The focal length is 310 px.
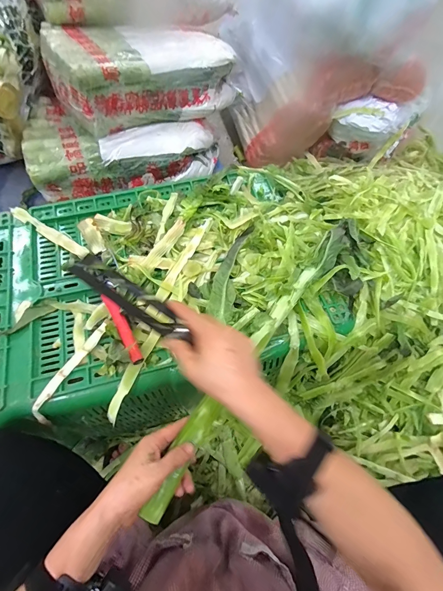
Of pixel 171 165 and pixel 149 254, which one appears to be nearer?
pixel 149 254

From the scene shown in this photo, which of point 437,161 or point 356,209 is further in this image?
point 437,161

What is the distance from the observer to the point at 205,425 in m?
0.398

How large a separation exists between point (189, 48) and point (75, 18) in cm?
27.2

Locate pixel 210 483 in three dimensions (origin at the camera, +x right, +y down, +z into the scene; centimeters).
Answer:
(-2.3, 40.7, 66.7)

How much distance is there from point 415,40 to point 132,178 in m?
0.811

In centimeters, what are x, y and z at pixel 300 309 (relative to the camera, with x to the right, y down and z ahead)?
(12.5, 2.2, 48.4)

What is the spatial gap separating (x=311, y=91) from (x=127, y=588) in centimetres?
115.6

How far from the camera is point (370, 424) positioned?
62.8 centimetres

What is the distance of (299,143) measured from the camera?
105.8cm

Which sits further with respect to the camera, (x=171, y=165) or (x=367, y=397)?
(x=171, y=165)

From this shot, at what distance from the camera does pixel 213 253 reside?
53.8 centimetres

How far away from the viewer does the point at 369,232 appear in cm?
62.5

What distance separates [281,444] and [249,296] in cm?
25.3

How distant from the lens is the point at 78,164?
0.739 meters

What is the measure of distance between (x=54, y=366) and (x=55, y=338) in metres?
0.043

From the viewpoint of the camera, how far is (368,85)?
2.913ft

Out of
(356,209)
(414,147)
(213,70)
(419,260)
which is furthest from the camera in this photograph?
(414,147)

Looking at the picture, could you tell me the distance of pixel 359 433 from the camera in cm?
63.5

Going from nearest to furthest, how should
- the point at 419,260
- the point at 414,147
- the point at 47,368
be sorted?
the point at 47,368 < the point at 419,260 < the point at 414,147

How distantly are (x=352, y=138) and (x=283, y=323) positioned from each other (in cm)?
82.3

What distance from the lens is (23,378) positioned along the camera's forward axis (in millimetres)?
449

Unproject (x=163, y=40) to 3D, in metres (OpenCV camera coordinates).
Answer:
(-0.145, -0.637, 0.770)
